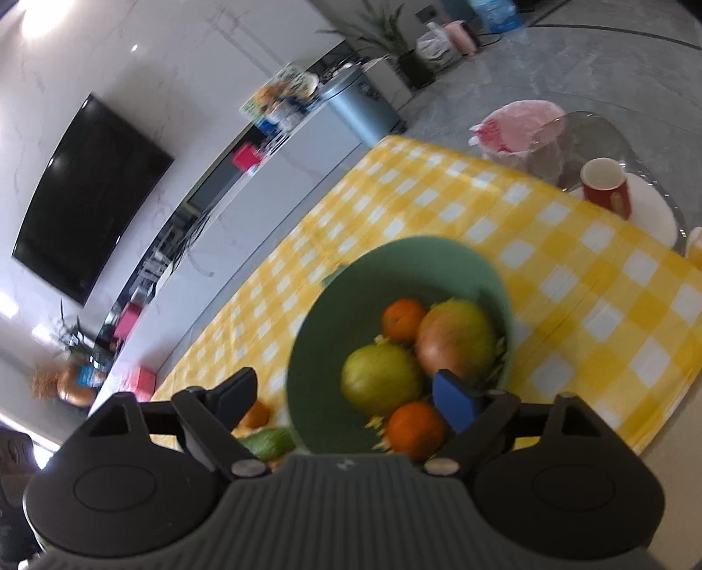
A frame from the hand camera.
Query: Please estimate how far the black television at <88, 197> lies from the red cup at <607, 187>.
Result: Close to 2.20 metres.
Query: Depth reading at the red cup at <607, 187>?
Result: I'd say 0.37 metres.
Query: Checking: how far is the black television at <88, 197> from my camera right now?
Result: About 1.41 metres.
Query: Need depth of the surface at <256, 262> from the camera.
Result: 1.73 metres.
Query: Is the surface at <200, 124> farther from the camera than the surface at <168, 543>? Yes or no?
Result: Yes.
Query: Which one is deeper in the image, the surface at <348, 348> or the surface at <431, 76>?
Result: the surface at <431, 76>
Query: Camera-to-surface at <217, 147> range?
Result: I'd say 1.66 metres.
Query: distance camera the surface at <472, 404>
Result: I'd estimate 0.10 metres.
